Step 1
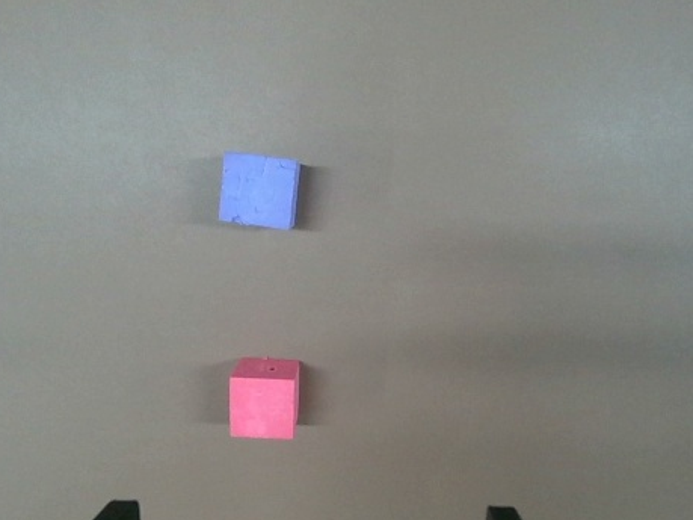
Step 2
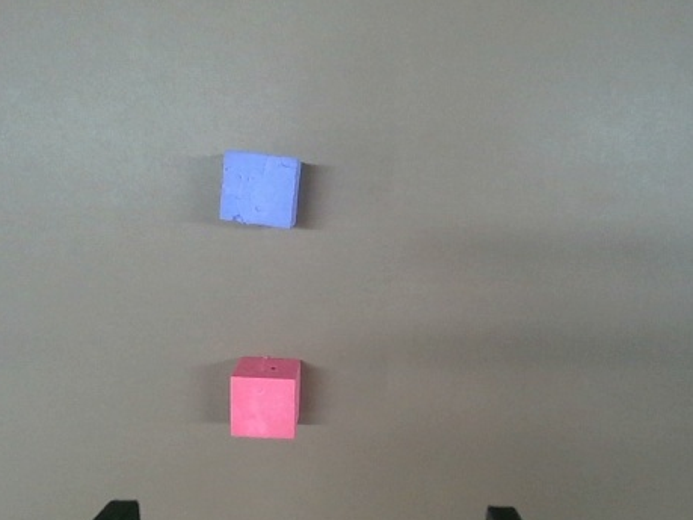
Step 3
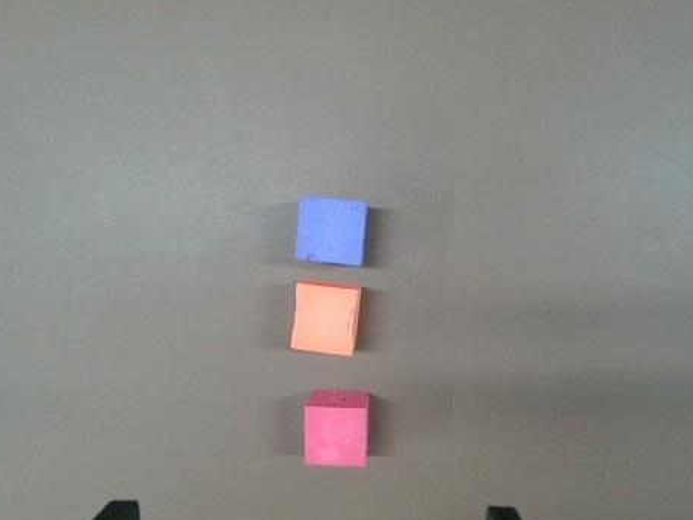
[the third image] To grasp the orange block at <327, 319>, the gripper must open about 2.4 in.
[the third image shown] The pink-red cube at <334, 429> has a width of 2.5 in.
